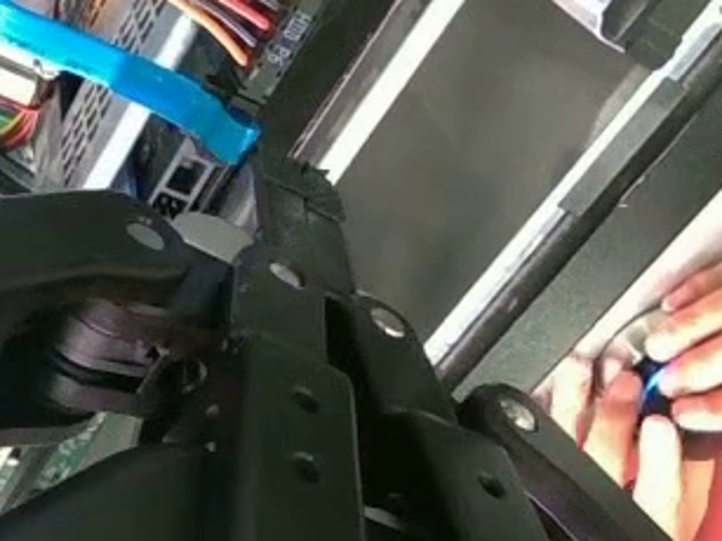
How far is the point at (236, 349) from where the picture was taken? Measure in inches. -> 4.0 in.
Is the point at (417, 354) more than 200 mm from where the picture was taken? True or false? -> false
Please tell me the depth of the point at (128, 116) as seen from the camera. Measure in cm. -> Around 17.9 cm.
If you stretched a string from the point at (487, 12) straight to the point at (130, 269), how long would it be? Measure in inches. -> Roughly 7.1 in.
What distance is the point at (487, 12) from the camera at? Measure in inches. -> Roughly 10.4 in from the viewpoint.
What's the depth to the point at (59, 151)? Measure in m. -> I'd estimate 0.222 m.
